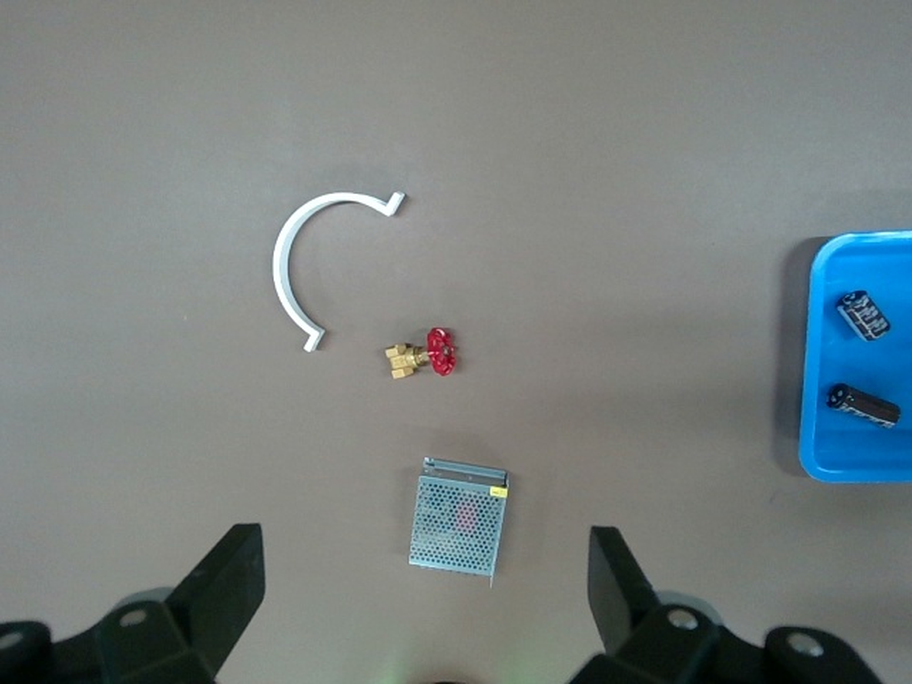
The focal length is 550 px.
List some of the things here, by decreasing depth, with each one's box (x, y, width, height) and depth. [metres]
metal power supply: [409, 457, 100, 124]; 0.619 m
blue plastic tray: [799, 231, 113, 252]; 0.608 m
white curved plastic part: [272, 192, 133, 160]; 0.599 m
brass valve: [385, 328, 71, 51]; 0.579 m
black cylindrical capacitor: [826, 383, 75, 45]; 0.575 m
black cylindrical capacitor: [836, 291, 55, 50]; 0.558 m

